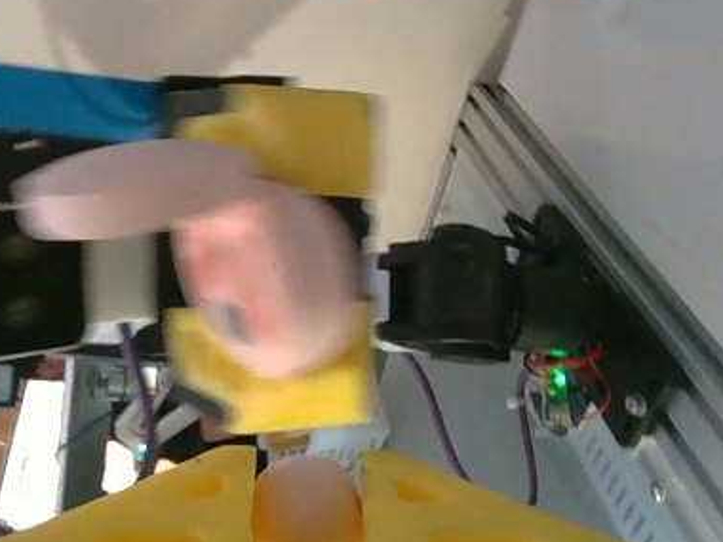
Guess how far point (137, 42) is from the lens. 68 centimeters.
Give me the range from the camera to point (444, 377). 79 centimeters.
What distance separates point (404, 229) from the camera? 87 centimeters.
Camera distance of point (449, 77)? 76 centimeters.
